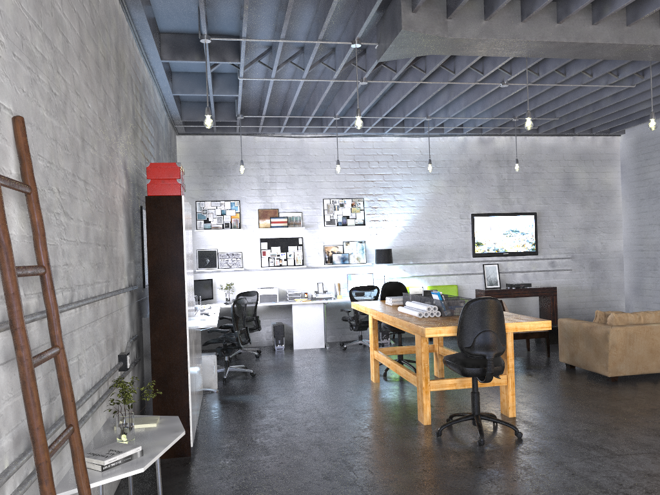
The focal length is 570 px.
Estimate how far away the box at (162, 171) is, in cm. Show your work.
Endpoints: (146, 171), (183, 171)
Actual span ~ 29.8 cm
Span in pixels = 183 - 146 = 37 px
Depth = focal length * actual span / span in pixels = 570 * 29.8 / 37 = 459.1 cm
